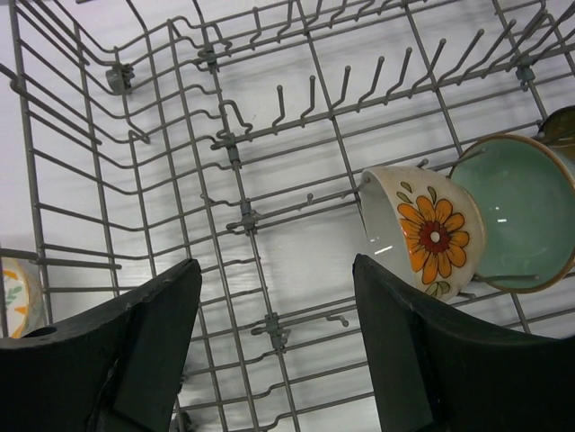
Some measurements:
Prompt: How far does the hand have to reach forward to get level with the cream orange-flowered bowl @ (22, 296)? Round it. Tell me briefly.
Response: Approx. 10 cm.

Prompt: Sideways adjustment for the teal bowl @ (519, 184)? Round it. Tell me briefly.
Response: 19 cm to the right, approximately.

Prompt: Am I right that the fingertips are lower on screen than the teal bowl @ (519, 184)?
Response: Yes.

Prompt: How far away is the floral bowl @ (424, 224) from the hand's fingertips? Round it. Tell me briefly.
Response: 12 cm in a straight line.

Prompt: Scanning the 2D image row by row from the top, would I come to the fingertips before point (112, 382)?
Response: Yes.

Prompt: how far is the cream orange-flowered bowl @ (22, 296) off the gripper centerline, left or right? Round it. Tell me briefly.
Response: Around 28 cm to the left.

